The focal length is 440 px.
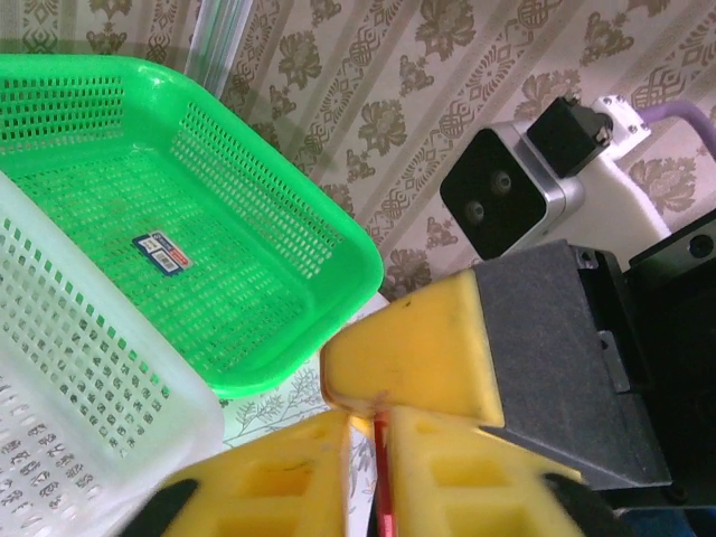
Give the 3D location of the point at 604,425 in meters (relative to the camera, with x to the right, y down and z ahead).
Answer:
(0.050, 0.032, 0.089)

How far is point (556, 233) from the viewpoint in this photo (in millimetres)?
161

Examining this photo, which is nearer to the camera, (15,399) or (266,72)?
(15,399)

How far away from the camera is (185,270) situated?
0.44 metres

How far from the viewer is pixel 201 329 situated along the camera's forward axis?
0.41 m

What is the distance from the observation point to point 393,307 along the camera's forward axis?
3.90 inches

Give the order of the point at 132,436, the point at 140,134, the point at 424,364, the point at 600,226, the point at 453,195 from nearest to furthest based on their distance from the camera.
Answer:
the point at 424,364 → the point at 600,226 → the point at 453,195 → the point at 132,436 → the point at 140,134

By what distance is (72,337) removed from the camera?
285mm

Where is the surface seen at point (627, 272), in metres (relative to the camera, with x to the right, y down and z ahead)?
(0.078, 0.001, 0.127)

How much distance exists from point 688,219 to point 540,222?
15.48 inches

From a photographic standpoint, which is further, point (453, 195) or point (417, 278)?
point (417, 278)

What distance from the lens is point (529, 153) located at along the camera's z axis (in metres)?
0.15

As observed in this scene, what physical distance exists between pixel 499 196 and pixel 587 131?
3.5 centimetres

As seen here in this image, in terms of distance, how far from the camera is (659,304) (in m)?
0.11

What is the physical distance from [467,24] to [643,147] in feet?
0.72

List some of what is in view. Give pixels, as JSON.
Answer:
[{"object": "dark red cable", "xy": [382, 481]}]

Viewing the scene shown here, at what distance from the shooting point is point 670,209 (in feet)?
1.44

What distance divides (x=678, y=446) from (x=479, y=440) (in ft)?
0.19
